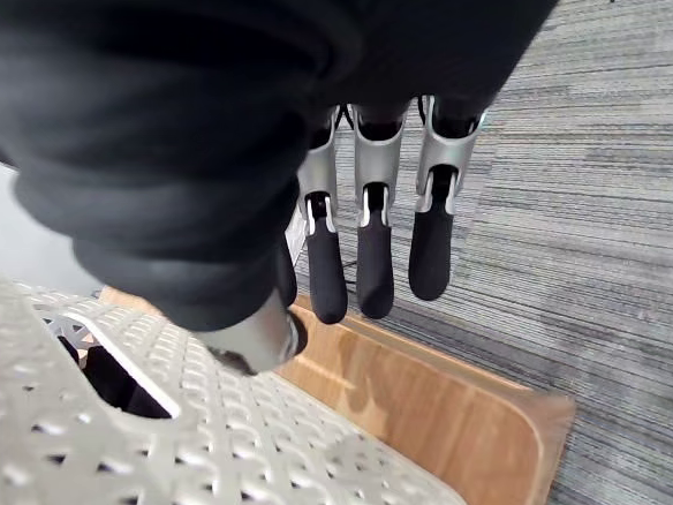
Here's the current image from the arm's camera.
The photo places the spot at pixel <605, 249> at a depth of 48.9 cm.
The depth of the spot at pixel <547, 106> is 58.4 cm.
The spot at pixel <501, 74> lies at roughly 8.2 cm from the camera.
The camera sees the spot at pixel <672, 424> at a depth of 40.1 cm.
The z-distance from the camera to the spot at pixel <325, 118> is 13.0 cm.
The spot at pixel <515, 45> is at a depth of 7.3 cm.
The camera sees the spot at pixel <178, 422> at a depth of 9.2 cm.
